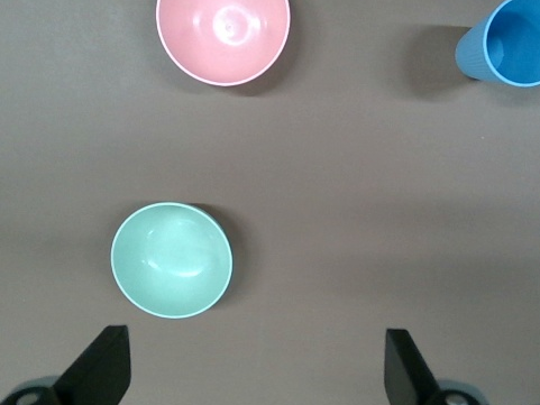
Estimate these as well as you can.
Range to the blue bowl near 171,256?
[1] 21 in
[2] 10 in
[1] 21 in
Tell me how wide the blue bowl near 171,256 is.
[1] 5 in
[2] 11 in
[1] 5 in
